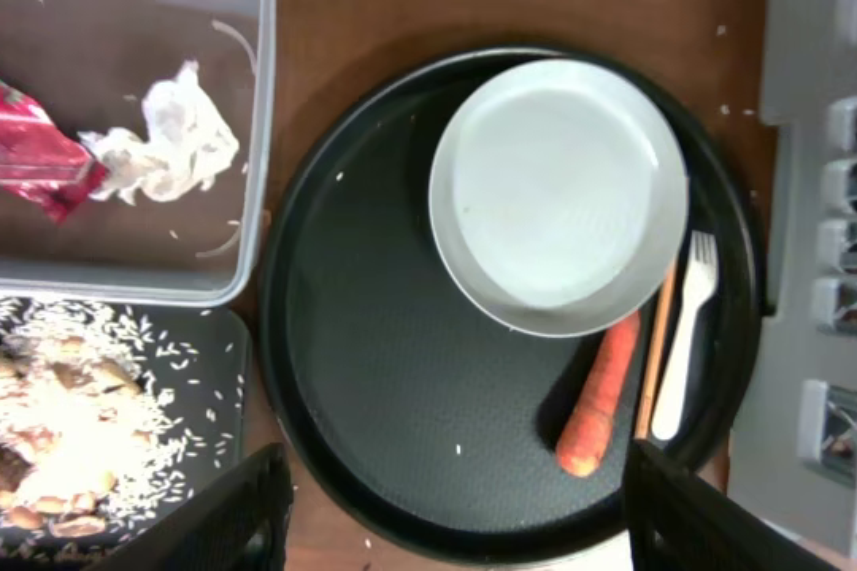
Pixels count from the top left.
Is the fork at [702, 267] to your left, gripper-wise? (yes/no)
No
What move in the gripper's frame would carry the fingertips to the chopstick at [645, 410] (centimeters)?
Right by 13.9 cm, down by 18.3 cm and forward by 23.8 cm
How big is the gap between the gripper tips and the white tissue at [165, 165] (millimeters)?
Approx. 282 mm
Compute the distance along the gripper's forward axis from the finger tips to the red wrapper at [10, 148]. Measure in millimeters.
Approx. 216 mm
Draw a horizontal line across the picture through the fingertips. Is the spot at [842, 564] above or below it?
Below
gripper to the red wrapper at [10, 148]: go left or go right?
Left
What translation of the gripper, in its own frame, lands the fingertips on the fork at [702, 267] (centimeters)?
Right by 18.1 cm, down by 8.5 cm and forward by 28.3 cm
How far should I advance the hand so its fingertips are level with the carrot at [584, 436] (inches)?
Approx. 8.0 in
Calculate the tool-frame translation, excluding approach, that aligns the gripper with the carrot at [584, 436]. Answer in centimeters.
Right by 8.6 cm and down by 17.8 cm
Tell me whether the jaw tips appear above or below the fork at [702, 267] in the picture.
Below
